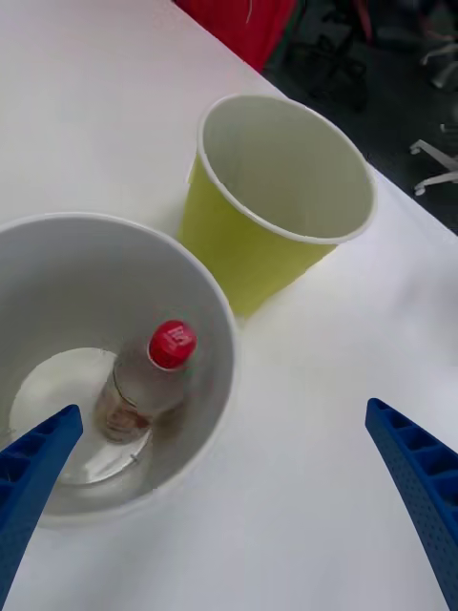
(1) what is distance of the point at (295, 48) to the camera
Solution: 254.8 cm
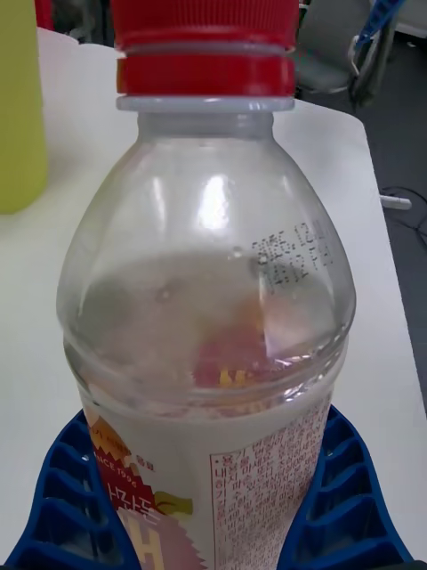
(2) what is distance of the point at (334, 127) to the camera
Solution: 66.0 cm
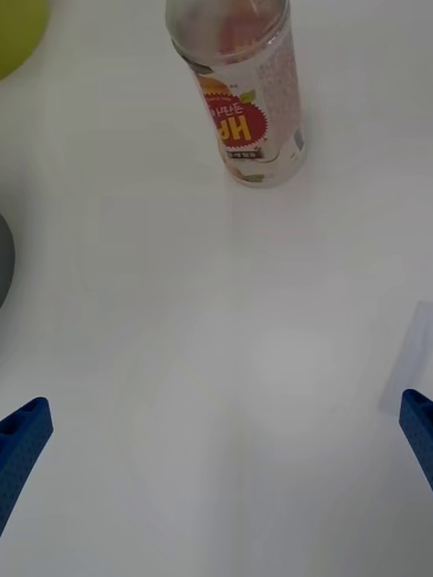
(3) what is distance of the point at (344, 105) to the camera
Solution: 37.7 cm
